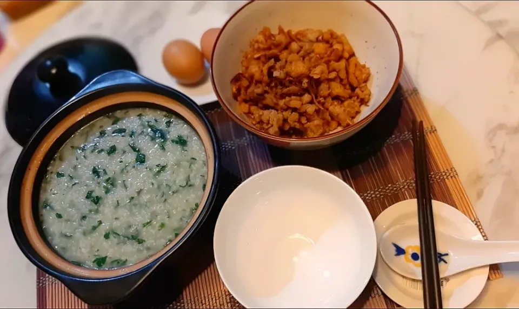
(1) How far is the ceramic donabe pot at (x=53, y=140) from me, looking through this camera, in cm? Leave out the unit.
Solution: 60
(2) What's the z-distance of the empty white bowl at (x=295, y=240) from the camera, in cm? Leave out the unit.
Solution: 57
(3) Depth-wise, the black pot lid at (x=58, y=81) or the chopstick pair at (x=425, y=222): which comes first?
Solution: chopstick pair
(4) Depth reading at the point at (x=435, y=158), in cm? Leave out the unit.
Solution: 61
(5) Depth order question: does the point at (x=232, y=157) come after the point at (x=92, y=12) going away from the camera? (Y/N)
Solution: N
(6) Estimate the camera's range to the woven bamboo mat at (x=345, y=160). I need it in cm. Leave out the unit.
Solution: 62
